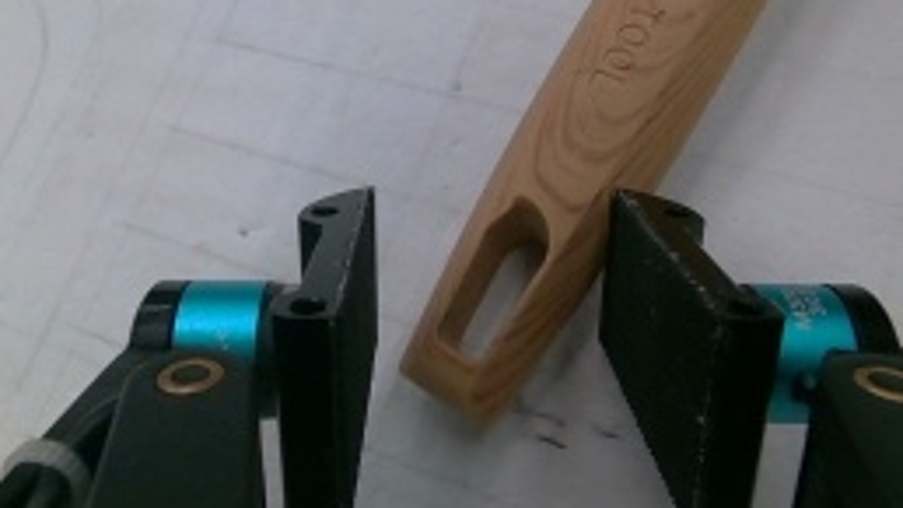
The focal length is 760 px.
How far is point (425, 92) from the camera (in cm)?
13.4
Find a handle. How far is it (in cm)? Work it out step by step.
Location: (645, 61)
Edge pixels: (569, 45), (695, 121)
Size in pixels = √((695 - 569)² + (121 - 45)²) = 147 px
Real size ≈ 2.2 cm
Depth = focal length · real size / size in pixels = 760 · 2.2 / 147 = 11.4 cm
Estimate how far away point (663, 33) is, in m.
0.107
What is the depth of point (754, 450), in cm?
7.2
